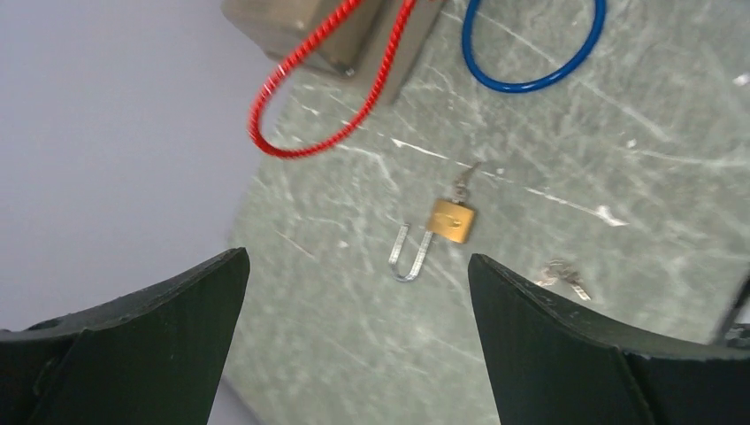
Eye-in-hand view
**Am I, at my fingertips, closer than 20 cm to the lock at [451, 217]? Answer in JSON.**
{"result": false}

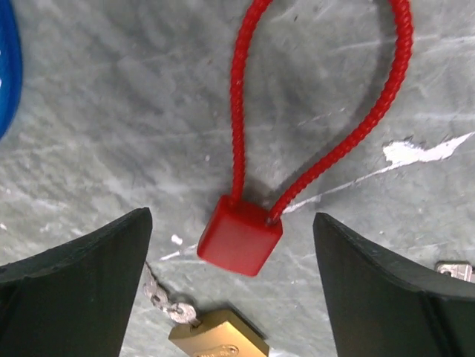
**Am I, at my fingertips, closer than 6 cm to the small silver key? Answer in JSON.**
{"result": false}

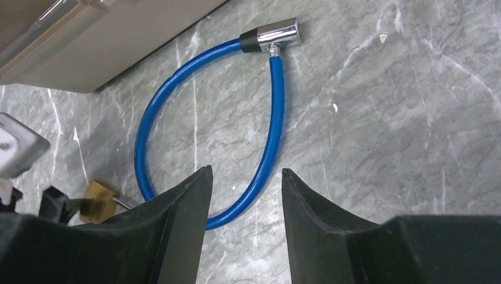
**Am I, at my fingertips, closer than 40 cm to the brass padlock? Answer in JSON.**
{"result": true}

